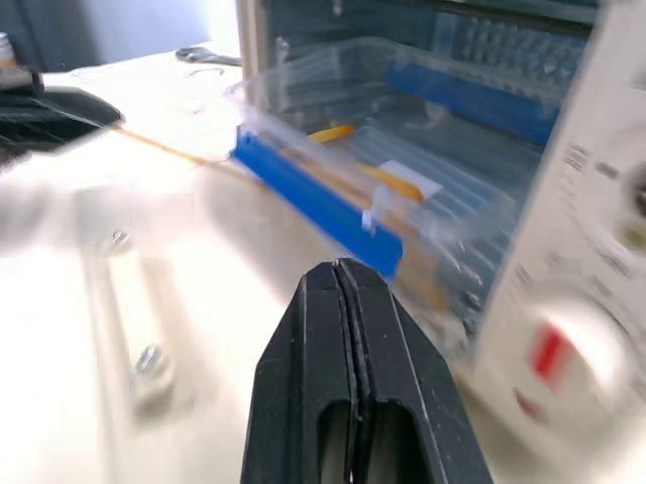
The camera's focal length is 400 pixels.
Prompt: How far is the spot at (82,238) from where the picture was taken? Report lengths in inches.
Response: 12.1in

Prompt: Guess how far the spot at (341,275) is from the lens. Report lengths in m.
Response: 0.082m

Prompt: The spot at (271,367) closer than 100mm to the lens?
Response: yep

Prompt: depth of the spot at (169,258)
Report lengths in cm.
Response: 28.9cm

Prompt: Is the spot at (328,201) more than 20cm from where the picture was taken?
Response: yep

